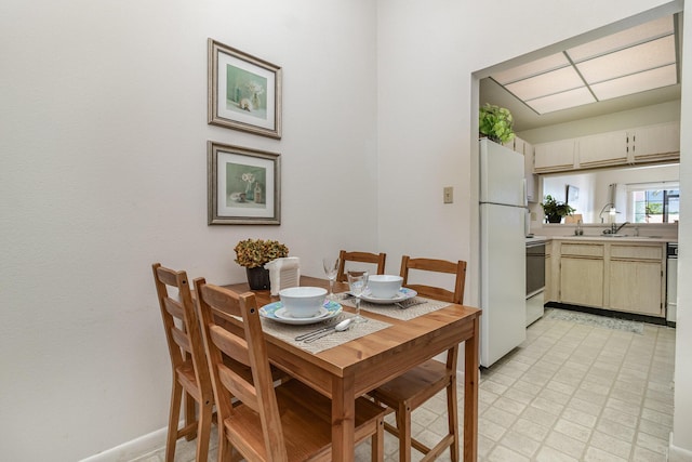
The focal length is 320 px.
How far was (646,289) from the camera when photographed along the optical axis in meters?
3.34

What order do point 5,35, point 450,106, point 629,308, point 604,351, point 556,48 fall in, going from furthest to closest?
point 629,308 > point 604,351 > point 450,106 > point 556,48 > point 5,35

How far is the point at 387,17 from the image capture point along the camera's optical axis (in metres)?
2.56

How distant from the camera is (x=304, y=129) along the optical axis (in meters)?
2.12

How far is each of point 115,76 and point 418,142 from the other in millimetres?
1830

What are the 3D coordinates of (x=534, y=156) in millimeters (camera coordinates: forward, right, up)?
(4312, 2538, 1004)

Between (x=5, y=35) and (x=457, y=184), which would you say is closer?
(x=5, y=35)

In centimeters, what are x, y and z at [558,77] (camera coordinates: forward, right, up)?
(285, 189, 137)

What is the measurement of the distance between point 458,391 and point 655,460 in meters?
0.91

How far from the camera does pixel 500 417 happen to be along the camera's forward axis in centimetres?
178

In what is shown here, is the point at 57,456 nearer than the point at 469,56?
Yes

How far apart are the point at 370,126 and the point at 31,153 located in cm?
202

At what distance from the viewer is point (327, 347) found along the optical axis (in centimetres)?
87

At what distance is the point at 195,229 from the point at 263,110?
0.80 meters

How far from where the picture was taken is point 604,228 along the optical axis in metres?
4.19

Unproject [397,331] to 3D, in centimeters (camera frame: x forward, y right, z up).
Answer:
(101, 16, -32)

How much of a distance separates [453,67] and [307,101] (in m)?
1.02

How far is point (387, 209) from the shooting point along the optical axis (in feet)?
8.50

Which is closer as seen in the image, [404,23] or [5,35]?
[5,35]

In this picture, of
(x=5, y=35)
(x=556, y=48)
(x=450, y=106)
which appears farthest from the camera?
(x=450, y=106)

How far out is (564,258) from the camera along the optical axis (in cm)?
390

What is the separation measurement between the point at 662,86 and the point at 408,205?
288 centimetres

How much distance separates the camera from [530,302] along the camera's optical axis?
3.16 metres
